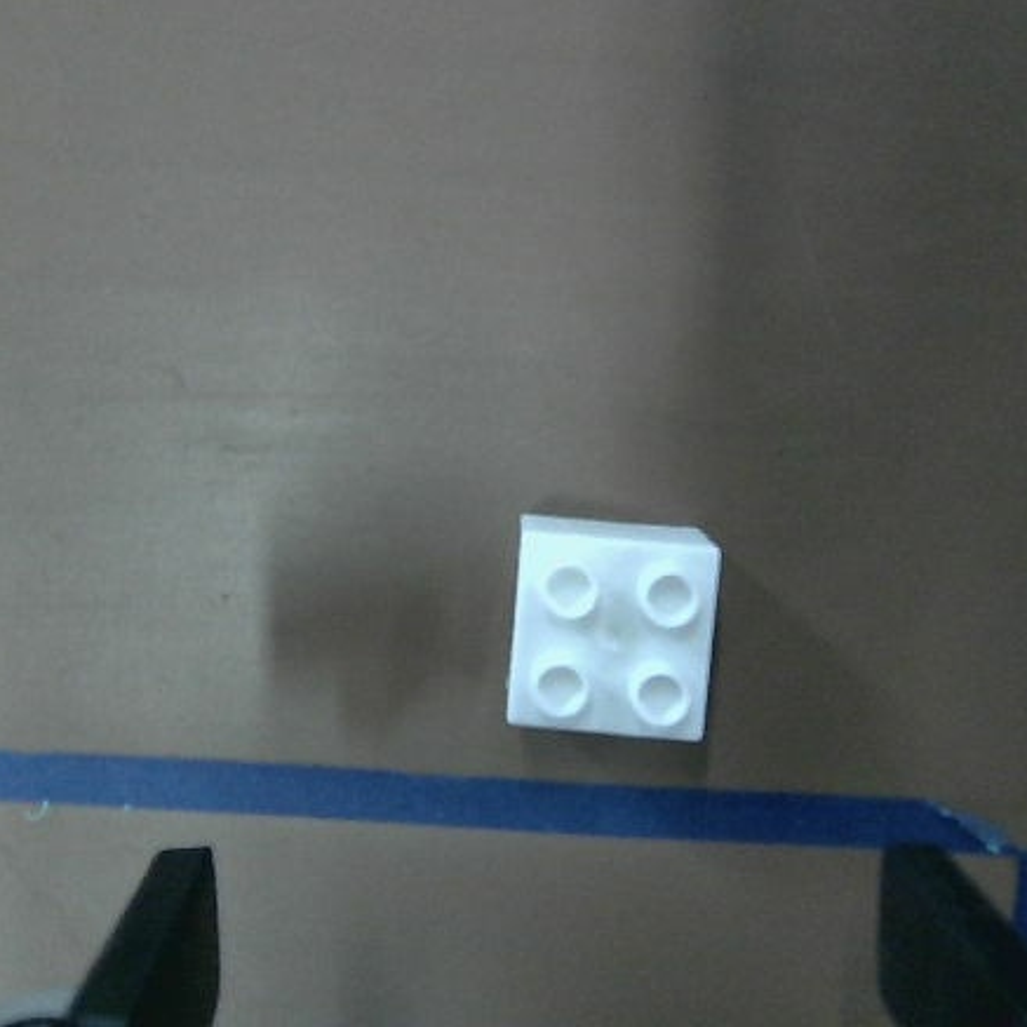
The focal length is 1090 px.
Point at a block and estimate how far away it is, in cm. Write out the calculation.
Pixel: (616, 602)
Opposite edges: (516, 619), (710, 636)
Size in the image = sqrt((710 - 516)^2 + (636 - 619)^2) = 195 px
Actual size ≈ 3.2 cm
Distance = focal length * actual size / size in the image = 1090 * 3.2 / 195 = 17.9 cm
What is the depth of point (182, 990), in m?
0.13
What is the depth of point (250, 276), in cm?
19.1
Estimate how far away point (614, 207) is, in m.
0.19
